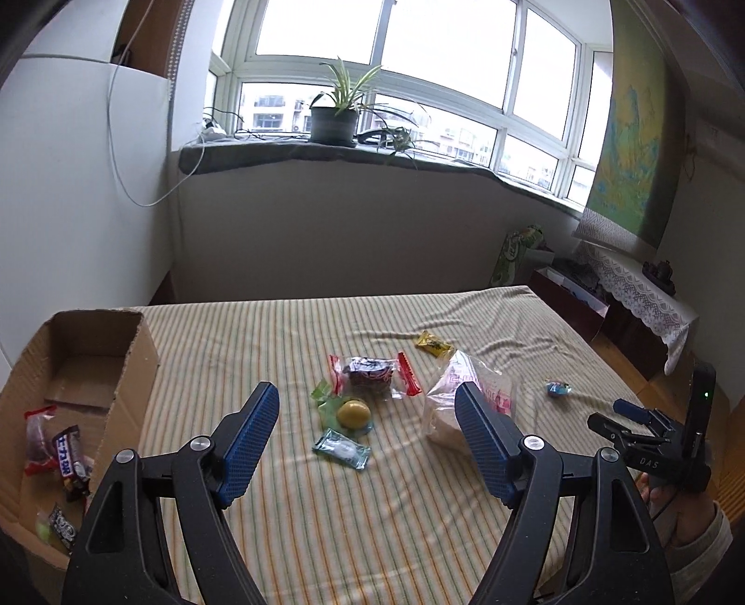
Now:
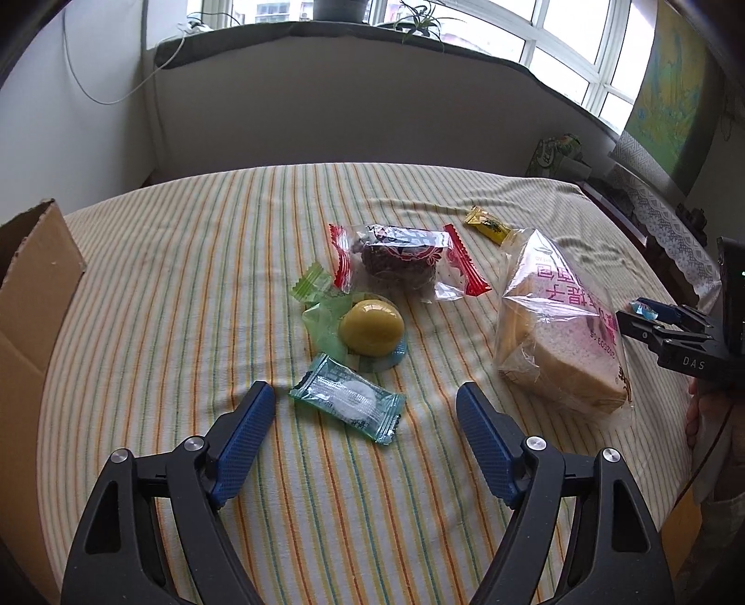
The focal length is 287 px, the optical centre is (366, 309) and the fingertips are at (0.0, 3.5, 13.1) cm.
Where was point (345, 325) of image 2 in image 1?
[339, 413]
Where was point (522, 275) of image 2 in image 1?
[441, 382]
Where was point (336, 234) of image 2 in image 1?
[334, 361]
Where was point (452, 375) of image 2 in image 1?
[398, 438]
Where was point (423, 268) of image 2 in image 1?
[382, 382]
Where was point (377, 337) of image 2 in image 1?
[357, 418]
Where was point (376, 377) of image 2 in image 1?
[356, 439]
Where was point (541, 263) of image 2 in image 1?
[454, 374]
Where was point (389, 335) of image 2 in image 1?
[363, 417]
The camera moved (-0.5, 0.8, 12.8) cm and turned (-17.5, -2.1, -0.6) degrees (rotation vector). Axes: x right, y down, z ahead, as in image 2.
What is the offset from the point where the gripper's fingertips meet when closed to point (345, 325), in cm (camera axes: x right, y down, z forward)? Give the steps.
In image 1: (339, 413)
Lens distortion: small
Corrected for the turn = (339, 413) rotated by (17.5, 2.1, 0.6) degrees = (350, 321)
Disparity in x = 350 - 345 = 5 px, too small to triangulate
Depth ≈ 12.8 cm
Right of the camera = (x - centre x) × depth / focal length = (345 - 366) × 12.8 / 287 = -0.9 cm
Down from the camera = (y - centre y) × depth / focal length = (325 - 309) × 12.8 / 287 = 0.7 cm
Offset = (right, down, depth) - fingertips = (-0.9, 0.7, 12.8) - (0.0, 3.5, 13.1) = (-0.9, -2.8, -0.3) cm
Between the fingers? no
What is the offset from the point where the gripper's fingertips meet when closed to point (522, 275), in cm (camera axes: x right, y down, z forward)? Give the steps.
In image 1: (441, 382)
Lens distortion: too large to triangulate
Depth ≈ 13.9 cm
Right of the camera ≈ 8.5 cm
Down from the camera ≈ -1.9 cm
Offset = (right, down, depth) - fingertips = (8.5, -1.9, 13.9) - (0.0, 3.5, 13.1) = (8.5, -5.4, 0.8) cm
Between the fingers? no
